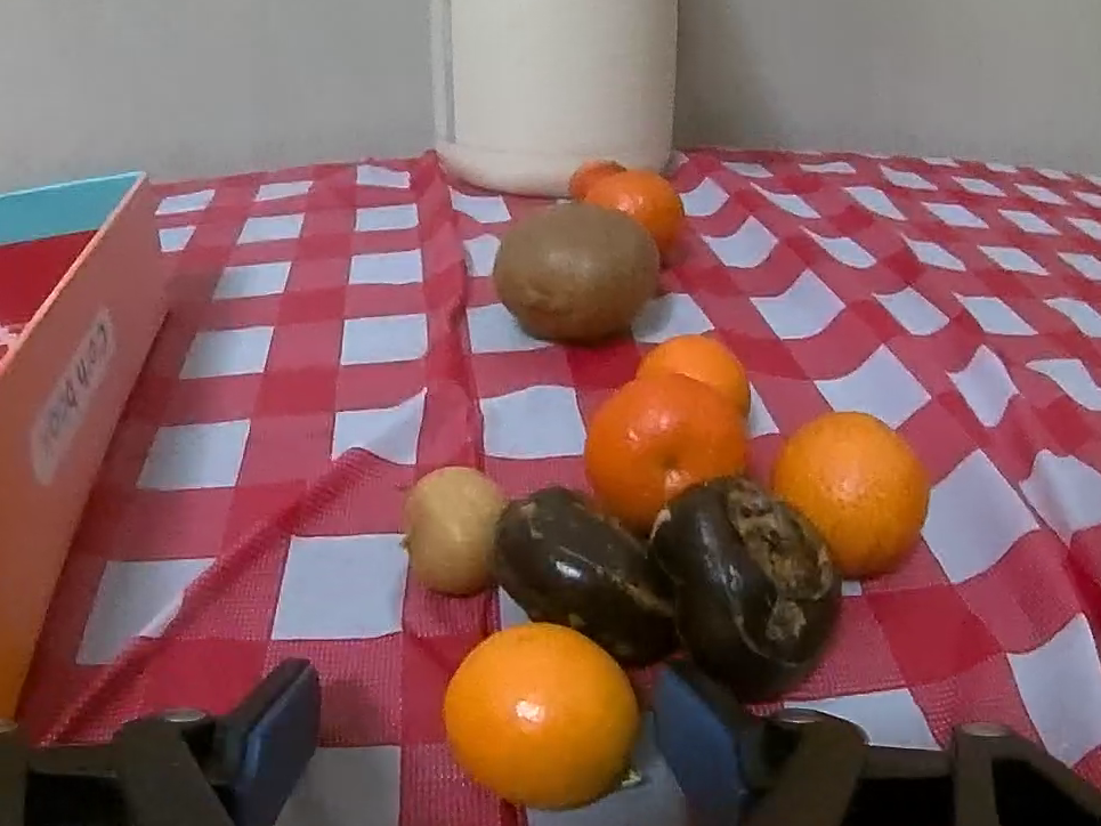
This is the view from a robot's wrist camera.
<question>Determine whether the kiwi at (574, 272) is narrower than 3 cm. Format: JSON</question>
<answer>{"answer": false}</answer>
